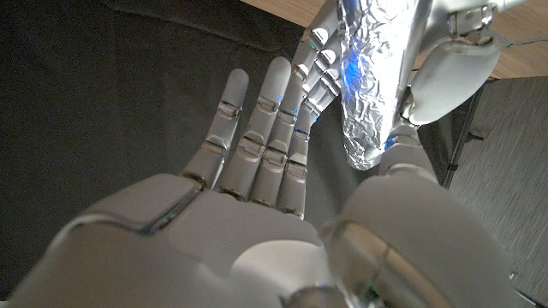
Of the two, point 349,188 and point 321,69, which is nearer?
point 321,69

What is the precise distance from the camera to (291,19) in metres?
0.50

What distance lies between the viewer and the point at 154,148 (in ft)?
1.66

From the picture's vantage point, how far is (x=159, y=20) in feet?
1.46

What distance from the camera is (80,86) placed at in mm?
439

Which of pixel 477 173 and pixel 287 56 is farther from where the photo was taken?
pixel 477 173

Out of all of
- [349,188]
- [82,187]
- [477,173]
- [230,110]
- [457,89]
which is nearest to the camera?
[230,110]

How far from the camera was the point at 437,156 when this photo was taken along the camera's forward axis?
808 mm

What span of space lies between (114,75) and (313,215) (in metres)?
0.68

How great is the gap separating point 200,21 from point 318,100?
44.3 cm

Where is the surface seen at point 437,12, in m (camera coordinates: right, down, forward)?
(0.122, -0.104, 0.145)

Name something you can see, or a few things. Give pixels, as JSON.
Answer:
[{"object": "foil", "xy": [376, 77]}]

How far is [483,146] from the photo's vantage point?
1417 mm

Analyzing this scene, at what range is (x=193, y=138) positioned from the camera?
52.5 centimetres

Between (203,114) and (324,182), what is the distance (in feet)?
1.46

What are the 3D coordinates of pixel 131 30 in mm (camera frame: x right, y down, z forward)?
(-335, -277, 437)

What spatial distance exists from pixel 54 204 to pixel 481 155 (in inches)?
90.92

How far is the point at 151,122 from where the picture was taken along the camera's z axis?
1.605 feet
